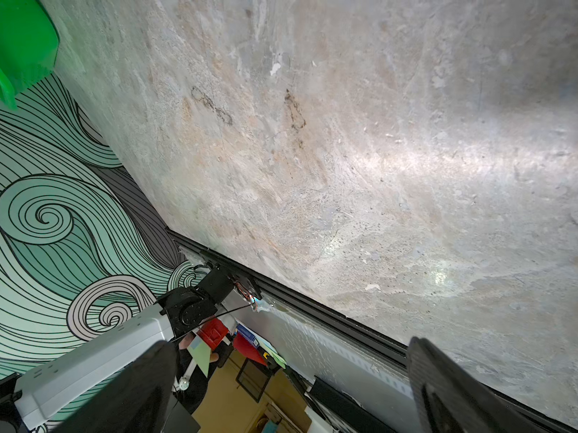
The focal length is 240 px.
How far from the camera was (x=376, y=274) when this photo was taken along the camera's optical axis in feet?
0.74

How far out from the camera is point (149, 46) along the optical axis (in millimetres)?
220

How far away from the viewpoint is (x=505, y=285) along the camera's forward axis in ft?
0.51

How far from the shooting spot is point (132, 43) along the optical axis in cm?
23.2

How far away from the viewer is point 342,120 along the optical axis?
15.1cm

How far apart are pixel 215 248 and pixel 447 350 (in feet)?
1.30

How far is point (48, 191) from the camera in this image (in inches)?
21.12

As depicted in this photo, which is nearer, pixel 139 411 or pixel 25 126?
pixel 139 411

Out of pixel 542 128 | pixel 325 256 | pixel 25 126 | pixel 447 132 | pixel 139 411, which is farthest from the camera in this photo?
pixel 25 126

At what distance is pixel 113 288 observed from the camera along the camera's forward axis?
650mm

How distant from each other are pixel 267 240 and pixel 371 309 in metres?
0.14

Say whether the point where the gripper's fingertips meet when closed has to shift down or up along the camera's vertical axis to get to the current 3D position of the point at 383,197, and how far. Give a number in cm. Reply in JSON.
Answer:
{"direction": "up", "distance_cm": 6.2}

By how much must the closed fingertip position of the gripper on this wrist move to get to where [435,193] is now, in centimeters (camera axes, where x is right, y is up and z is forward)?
(8.7, 6.3, 5.0)

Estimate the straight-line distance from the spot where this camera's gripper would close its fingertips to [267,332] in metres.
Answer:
0.63

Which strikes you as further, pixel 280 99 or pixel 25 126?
pixel 25 126

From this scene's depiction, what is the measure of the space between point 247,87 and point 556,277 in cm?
21.9

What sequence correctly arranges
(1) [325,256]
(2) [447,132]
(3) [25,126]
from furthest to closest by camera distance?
(3) [25,126], (1) [325,256], (2) [447,132]

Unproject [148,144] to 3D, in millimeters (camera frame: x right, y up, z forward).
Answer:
(-213, 103, 366)

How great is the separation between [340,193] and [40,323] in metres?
0.76

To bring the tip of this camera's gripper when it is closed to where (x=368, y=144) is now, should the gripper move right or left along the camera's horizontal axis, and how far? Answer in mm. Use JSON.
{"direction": "right", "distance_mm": 50}

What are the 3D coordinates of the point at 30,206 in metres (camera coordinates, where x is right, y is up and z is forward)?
(-0.563, 0.021, 0.521)

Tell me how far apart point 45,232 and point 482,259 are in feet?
2.55

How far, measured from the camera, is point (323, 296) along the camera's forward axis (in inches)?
12.61

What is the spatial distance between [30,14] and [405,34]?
1.505 ft

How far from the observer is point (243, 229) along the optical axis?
34.4cm

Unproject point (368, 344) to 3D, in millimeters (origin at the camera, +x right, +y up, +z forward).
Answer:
(105, -159, 326)

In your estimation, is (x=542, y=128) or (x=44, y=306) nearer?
(x=542, y=128)
